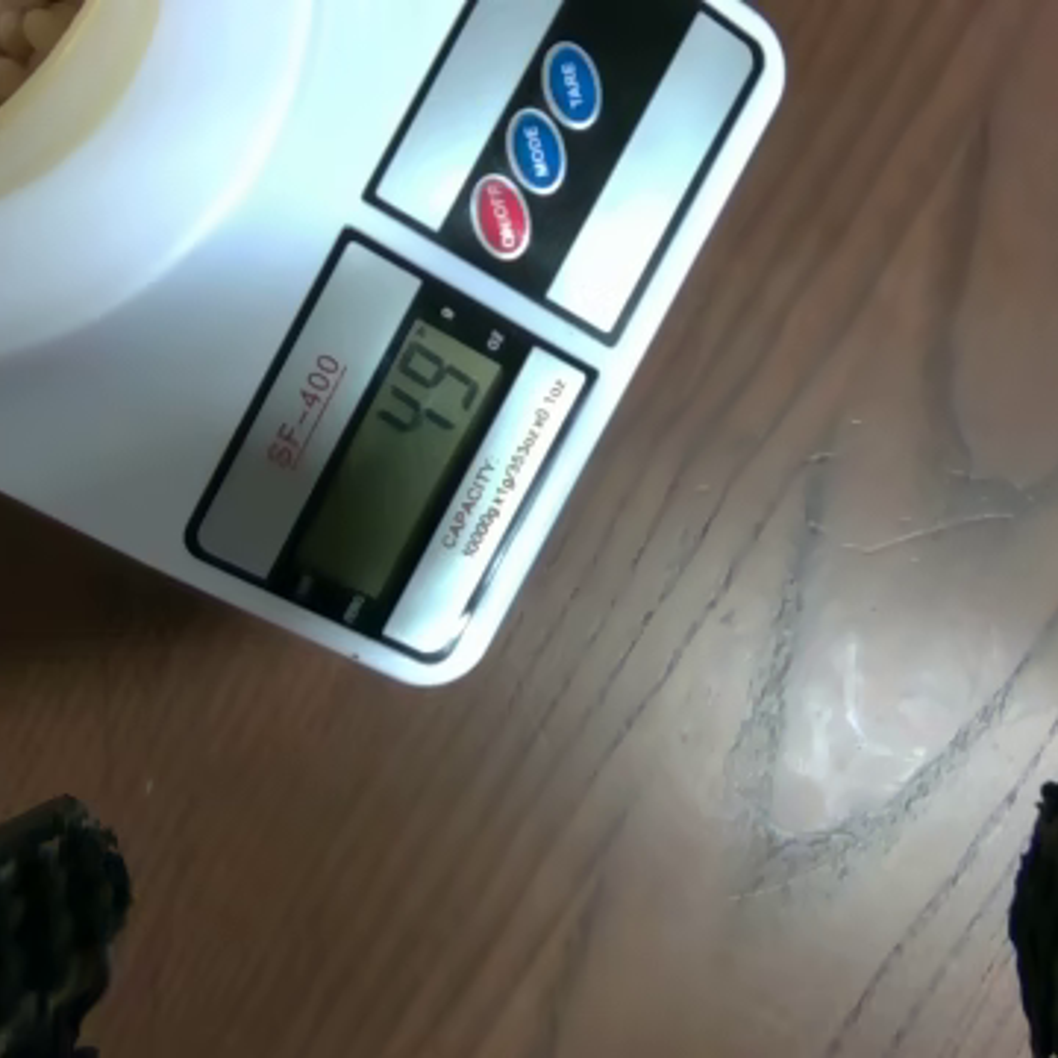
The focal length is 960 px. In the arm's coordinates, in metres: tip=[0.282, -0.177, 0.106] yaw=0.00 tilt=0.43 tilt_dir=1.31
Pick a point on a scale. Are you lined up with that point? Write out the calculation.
Scale: pixel (312, 427)
Where the gripper would land: (510, 660)
Offset right in the picture ≈ -0.039 m
Offset up in the picture ≈ 0.049 m
Picture right, in the arm's axes = (cos(yaw), sin(yaw)) = (cos(0.00), sin(0.00)) = (1.000, 0.000)
Picture up, in the arm's axes = (-sin(yaw), cos(yaw)) = (0.000, 1.000)
Move = offset right * picture right + offset up * picture up = -0.039 * (1.000, 0.000) + 0.049 * (0.000, 1.000) = (-0.039, 0.049) m
New position = tip + move = (0.282, -0.177) + (-0.039, 0.049) = (0.243, -0.128) m
Distance to move = sqrt((-0.039)^2 + 0.049^2) = 0.063 m
Lined up (within 0.02 m)? 0.063 >= 0.02, so no
